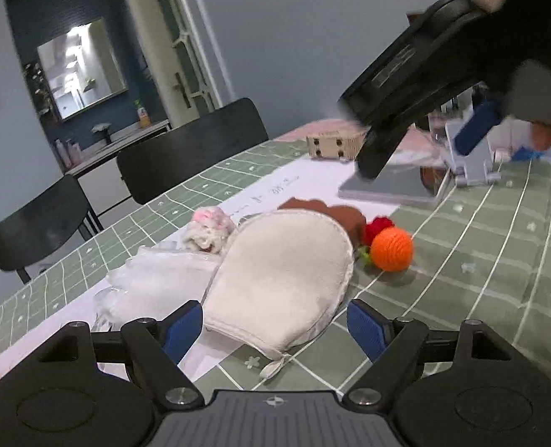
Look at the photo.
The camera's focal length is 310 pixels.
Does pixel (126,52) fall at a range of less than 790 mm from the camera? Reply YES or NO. NO
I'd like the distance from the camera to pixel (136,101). 2076 mm
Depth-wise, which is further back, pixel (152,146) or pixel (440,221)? pixel (152,146)
